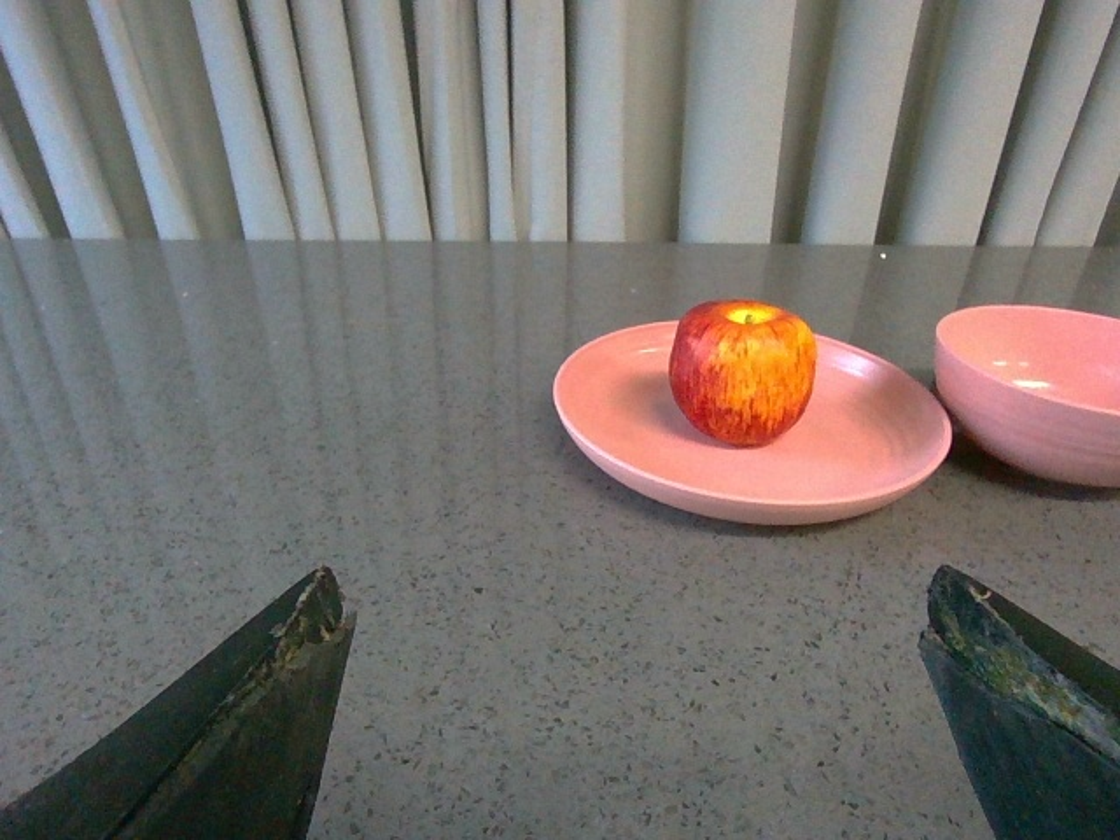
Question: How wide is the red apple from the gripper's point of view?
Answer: Approximately 6.8 centimeters

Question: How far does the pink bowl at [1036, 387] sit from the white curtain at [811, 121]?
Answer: Approximately 41.1 centimeters

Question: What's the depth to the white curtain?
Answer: Approximately 68.9 centimeters

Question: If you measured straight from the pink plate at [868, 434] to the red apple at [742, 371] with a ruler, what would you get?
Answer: Approximately 9.0 centimeters

